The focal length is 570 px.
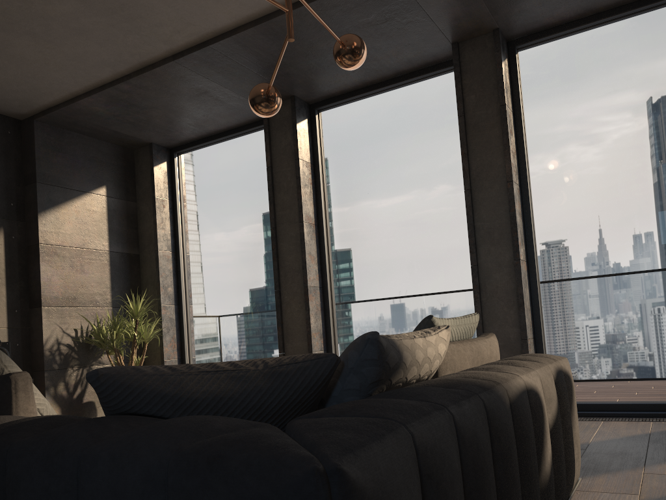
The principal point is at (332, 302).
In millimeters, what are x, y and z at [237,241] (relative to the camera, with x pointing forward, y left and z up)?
(6106, 1013, 646)

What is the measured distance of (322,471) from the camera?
28.2 inches

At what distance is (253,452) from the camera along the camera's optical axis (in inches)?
30.9

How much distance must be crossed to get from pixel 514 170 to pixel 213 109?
2.94 meters

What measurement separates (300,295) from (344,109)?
1.82 meters

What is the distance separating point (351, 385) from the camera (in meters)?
1.30

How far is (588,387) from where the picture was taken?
435cm

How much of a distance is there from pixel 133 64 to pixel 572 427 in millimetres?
4334

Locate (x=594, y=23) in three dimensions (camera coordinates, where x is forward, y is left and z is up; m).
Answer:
(4.34, -1.98, 2.11)

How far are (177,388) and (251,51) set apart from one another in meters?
4.01

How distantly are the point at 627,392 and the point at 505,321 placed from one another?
1003 millimetres

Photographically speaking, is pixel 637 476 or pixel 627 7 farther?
pixel 627 7

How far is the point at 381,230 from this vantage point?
5250 millimetres

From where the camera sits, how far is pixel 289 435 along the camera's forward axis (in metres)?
0.98

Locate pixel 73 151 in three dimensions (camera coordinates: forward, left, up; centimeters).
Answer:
(587, 265, 154)

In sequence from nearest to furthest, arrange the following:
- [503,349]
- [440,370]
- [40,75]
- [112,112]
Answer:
[440,370] → [503,349] → [40,75] → [112,112]

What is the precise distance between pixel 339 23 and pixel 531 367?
3.31m

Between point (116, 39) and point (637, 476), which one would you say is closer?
point (637, 476)

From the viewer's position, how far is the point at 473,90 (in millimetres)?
4561

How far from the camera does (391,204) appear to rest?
17.1 ft

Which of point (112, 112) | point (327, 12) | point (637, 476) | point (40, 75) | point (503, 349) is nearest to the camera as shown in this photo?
point (637, 476)

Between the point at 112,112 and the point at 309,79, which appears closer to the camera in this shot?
the point at 309,79

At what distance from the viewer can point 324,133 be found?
219 inches
